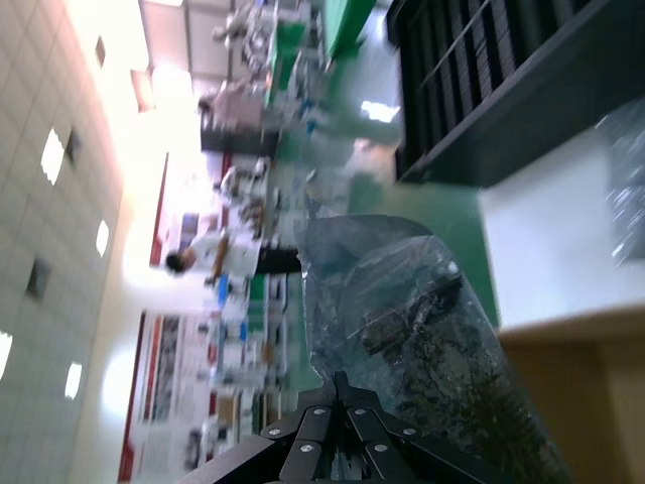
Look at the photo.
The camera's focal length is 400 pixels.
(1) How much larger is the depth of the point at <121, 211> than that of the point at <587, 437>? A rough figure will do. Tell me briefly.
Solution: 7.4 m behind.
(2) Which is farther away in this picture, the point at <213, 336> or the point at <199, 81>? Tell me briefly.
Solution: The point at <199, 81> lies farther out.
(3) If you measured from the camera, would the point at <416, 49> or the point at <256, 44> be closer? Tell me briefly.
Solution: Should be the point at <416, 49>.
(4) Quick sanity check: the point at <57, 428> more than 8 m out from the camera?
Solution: Nope
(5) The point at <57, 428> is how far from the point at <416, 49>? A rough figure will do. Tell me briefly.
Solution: approx 7.2 m
